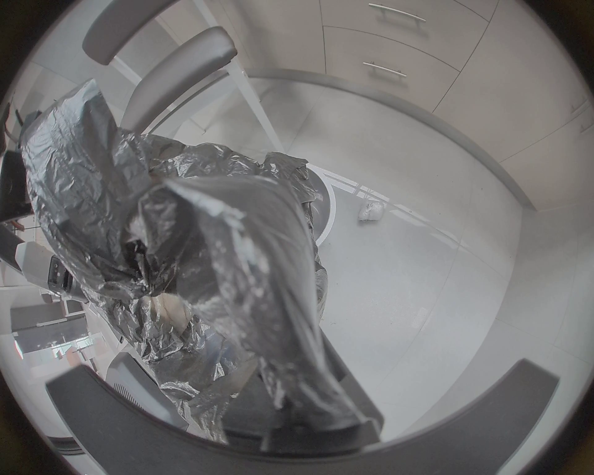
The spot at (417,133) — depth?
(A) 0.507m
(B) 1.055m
(A)
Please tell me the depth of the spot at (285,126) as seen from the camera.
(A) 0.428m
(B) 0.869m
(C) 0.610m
(C)
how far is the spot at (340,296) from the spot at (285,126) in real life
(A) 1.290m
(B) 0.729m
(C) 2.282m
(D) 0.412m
(B)
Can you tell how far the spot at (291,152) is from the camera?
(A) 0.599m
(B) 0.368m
(A)
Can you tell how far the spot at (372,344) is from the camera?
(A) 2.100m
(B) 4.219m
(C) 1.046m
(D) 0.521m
(D)
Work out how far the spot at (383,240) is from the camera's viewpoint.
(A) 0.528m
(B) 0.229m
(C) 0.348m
(A)
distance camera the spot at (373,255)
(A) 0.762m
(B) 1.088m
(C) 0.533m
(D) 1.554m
(C)
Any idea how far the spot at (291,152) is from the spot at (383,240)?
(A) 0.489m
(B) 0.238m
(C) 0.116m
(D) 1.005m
(A)
